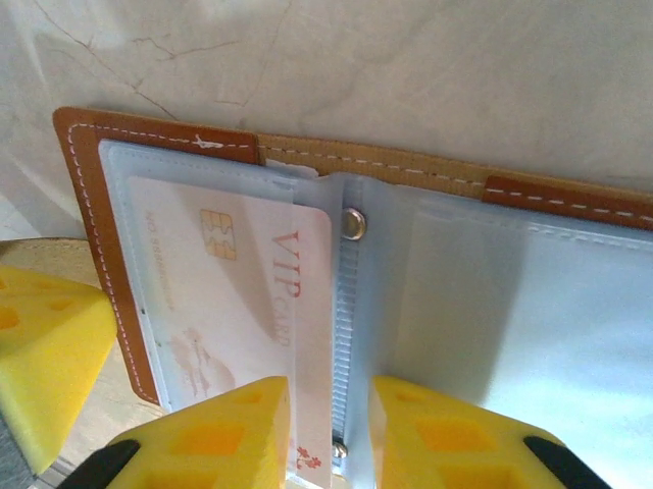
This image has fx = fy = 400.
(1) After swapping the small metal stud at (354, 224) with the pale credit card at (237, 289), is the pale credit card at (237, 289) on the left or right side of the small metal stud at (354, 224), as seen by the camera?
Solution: Right.
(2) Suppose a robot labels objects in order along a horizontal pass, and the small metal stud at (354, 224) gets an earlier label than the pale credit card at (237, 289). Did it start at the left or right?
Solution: Right.
